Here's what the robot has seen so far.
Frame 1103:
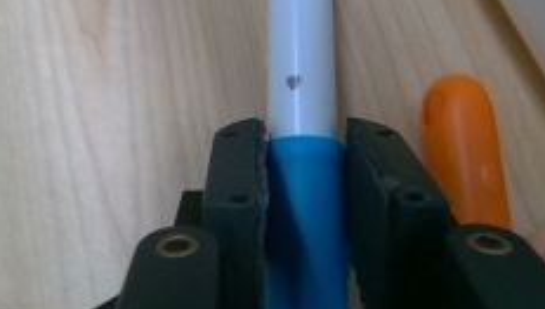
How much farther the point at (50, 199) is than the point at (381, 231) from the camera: 3.8 centimeters.
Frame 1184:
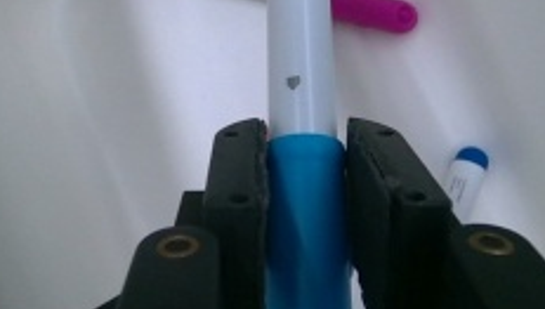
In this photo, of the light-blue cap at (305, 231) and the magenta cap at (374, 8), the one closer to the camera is the light-blue cap.
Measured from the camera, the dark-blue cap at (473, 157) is 24.0 centimeters away.
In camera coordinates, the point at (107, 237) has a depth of 21.3 centimeters.
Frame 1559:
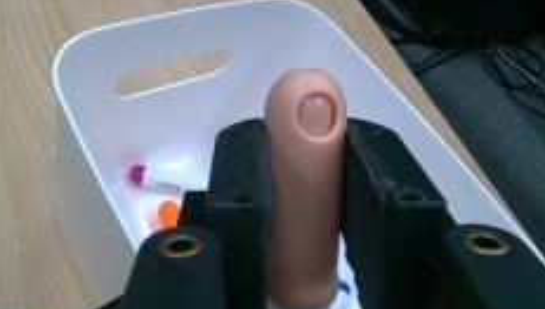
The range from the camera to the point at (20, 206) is 34.1 centimeters.
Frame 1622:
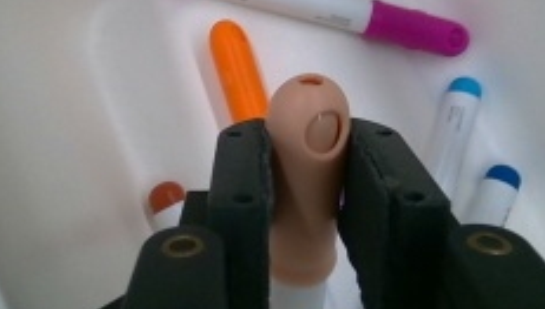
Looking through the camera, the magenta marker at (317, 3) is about 21.9 centimeters away.
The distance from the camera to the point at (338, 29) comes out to 23.2 centimeters.
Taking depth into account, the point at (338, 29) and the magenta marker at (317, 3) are 1.9 centimeters apart.
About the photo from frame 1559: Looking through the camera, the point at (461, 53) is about 186.6 centimeters away.
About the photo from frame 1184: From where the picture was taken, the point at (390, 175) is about 8.2 centimeters away.
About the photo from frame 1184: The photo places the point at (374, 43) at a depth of 24.6 centimeters.
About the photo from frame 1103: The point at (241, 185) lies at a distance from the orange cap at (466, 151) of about 5.6 centimeters.
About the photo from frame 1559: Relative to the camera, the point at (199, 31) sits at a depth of 30.4 centimeters.
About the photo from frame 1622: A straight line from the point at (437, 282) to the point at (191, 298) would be 3.8 centimeters long.
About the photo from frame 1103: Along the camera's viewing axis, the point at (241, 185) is 7.9 centimeters out.
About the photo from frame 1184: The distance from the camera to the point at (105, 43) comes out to 22.6 centimeters.
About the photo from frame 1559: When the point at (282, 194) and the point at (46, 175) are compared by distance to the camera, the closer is the point at (282, 194).
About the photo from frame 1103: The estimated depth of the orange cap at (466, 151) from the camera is 11.0 centimeters.
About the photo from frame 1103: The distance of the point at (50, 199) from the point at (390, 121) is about 8.2 centimeters.
